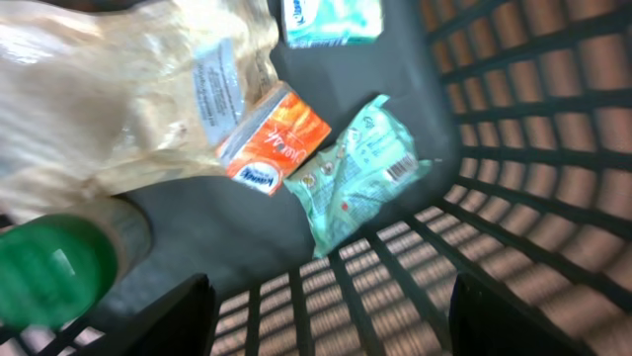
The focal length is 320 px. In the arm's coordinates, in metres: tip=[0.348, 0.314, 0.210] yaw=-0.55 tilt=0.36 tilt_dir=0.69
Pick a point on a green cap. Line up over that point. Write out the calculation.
Green cap: pixel (54, 267)
Where the gripper would land: (289, 192)
Offset right in the picture ≈ -0.144 m
Offset up in the picture ≈ -0.032 m
Picture right, in the arm's axes = (cos(yaw), sin(yaw)) = (cos(-0.55), sin(-0.55)) = (0.853, -0.523)
Picture up, in the arm's axes = (-sin(yaw), cos(yaw)) = (0.523, 0.853)
Move = offset right × picture right + offset up × picture up = -0.144 × (0.853, -0.523) + (-0.032) × (0.523, 0.853) = (-0.140, 0.048) m
Target = tip + move = (0.348, 0.314) + (-0.140, 0.048) = (0.208, 0.362) m
Length of the move = √((-0.140)² + 0.048²) = 0.148 m
Lined up before the move (within 0.02 m)? 0.148 ≥ 0.02, so no
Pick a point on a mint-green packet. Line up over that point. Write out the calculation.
Mint-green packet: pixel (360, 169)
Where the gripper would land: (289, 192)
Offset right in the picture ≈ 0.058 m
Offset up in the picture ≈ 0.023 m
Picture right, in the arm's axes = (cos(yaw), sin(yaw)) = (cos(-0.55), sin(-0.55)) = (0.853, -0.523)
Picture up, in the arm's axes = (-sin(yaw), cos(yaw)) = (0.523, 0.853)
Move = offset right × picture right + offset up × picture up = 0.058 × (0.853, -0.523) + 0.023 × (0.523, 0.853) = (0.062, -0.011) m
Target = tip + move = (0.348, 0.314) + (0.062, -0.011) = (0.410, 0.303) m
Length of the move = √(0.062² + (-0.011)²) = 0.063 m
Lined up before the move (within 0.02 m)? 0.063 ≥ 0.02, so no
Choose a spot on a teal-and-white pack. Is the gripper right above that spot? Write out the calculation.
Teal-and-white pack: pixel (331, 20)
Where the gripper would land: (289, 192)
Offset right in the picture ≈ 0.030 m
Offset up in the picture ≈ 0.137 m
Picture right, in the arm's axes = (cos(yaw), sin(yaw)) = (cos(-0.55), sin(-0.55)) = (0.853, -0.523)
Picture up, in the arm's axes = (-sin(yaw), cos(yaw)) = (0.523, 0.853)
Move = offset right × picture right + offset up × picture up = 0.030 × (0.853, -0.523) + 0.137 × (0.523, 0.853) = (0.097, 0.101) m
Target = tip + move = (0.348, 0.314) + (0.097, 0.101) = (0.445, 0.415) m
Length of the move = √(0.097² + 0.101²) = 0.140 m
Lined up (within 0.02 m)? 0.140 ≥ 0.02, so no
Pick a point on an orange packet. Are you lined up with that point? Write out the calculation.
Orange packet: pixel (276, 138)
Where the gripper would land: (289, 192)
Offset right in the picture ≈ -0.011 m
Offset up in the picture ≈ 0.046 m
Picture right, in the arm's axes = (cos(yaw), sin(yaw)) = (cos(-0.55), sin(-0.55)) = (0.853, -0.523)
Picture up, in the arm's axes = (-sin(yaw), cos(yaw)) = (0.523, 0.853)
Move = offset right × picture right + offset up × picture up = -0.011 × (0.853, -0.523) + 0.046 × (0.523, 0.853) = (0.015, 0.045) m
Target = tip + move = (0.348, 0.314) + (0.015, 0.045) = (0.363, 0.359) m
Length of the move = √(0.015² + 0.045²) = 0.047 m
Lined up (within 0.02 m)? 0.047 ≥ 0.02, so no
